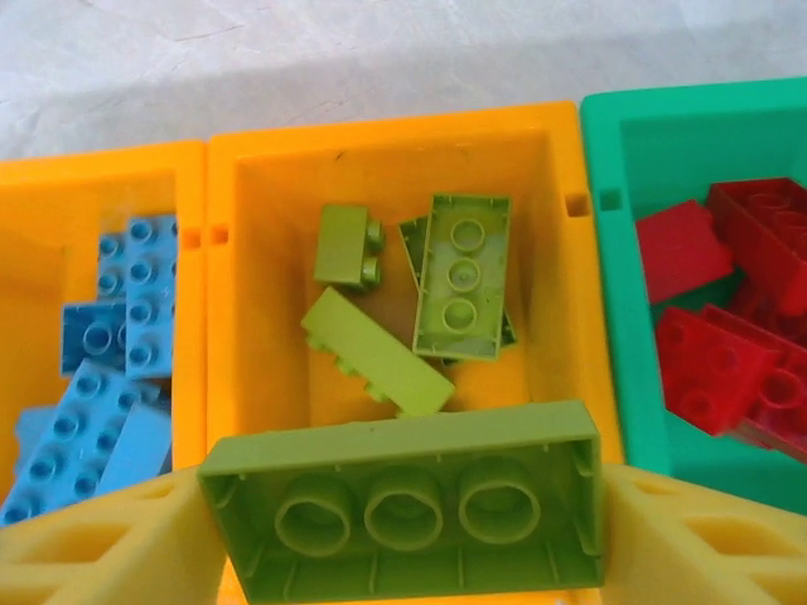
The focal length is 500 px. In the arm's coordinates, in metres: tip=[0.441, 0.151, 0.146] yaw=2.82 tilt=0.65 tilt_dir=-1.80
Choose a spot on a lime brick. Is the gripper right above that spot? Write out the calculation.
Lime brick: at (404, 504)
Where the gripper would land: (405, 491)
Offset right in the picture ≈ 0.000 m
Offset up in the picture ≈ -0.001 m
Picture right, in the arm's axes = (cos(yaw), sin(yaw)) = (cos(2.82), sin(2.82)) = (-0.949, 0.316)
Picture up, in the arm's axes = (-sin(yaw), cos(yaw)) = (-0.316, -0.949)
Move = offset right × picture right + offset up × picture up = 0.000 × (-0.949, 0.316) + (-0.001) × (-0.316, -0.949) = (0.000, 0.001) m
Target = tip + move = (0.441, 0.151) + (0.000, 0.001) = (0.441, 0.152) m
Distance to move = √(0.000² + 0.001²) = 0.001 m
Lined up (within 0.02 m)? 0.001 < 0.02, so yes
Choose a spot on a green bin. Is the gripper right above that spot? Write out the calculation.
Green bin: at (656, 107)
Where the gripper would land: (405, 491)
Offset right in the picture ≈ 0.075 m
Offset up in the picture ≈ 0.103 m
Picture right, in the arm's axes = (cos(yaw), sin(yaw)) = (cos(2.82), sin(2.82)) = (-0.949, 0.316)
Picture up, in the arm's axes = (-sin(yaw), cos(yaw)) = (-0.316, -0.949)
Move = offset right × picture right + offset up × picture up = 0.075 × (-0.949, 0.316) + 0.103 × (-0.316, -0.949) = (-0.104, -0.074) m
Target = tip + move = (0.441, 0.151) + (-0.104, -0.074) = (0.337, 0.077) m
Distance to move = √((-0.104)² + (-0.074)²) = 0.128 m
Lined up (within 0.02 m)? 0.128 ≥ 0.02, so no
